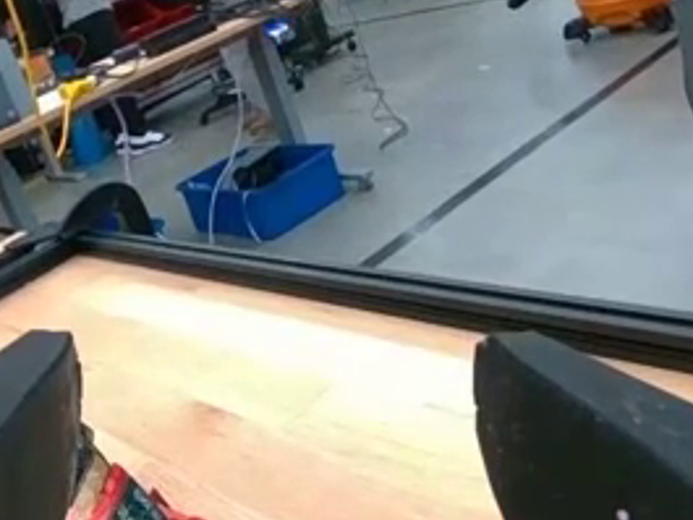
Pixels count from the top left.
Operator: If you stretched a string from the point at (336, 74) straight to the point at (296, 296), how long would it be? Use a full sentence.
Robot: The Euclidean distance from the point at (336, 74) to the point at (296, 296) measures 4.3 m.
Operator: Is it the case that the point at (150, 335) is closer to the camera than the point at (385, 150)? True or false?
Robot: True.
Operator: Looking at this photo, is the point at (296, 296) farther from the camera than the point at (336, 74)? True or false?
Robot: False.
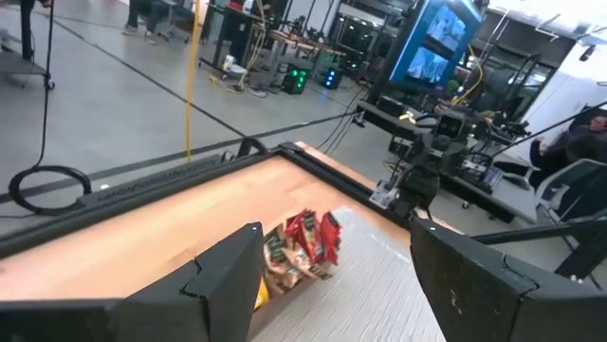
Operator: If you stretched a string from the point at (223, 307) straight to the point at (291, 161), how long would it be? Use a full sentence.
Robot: The Euclidean distance from the point at (223, 307) to the point at (291, 161) measures 0.8 m.
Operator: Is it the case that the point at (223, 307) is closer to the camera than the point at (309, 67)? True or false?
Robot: True.
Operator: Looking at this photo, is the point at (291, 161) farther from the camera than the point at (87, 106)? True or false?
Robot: False.
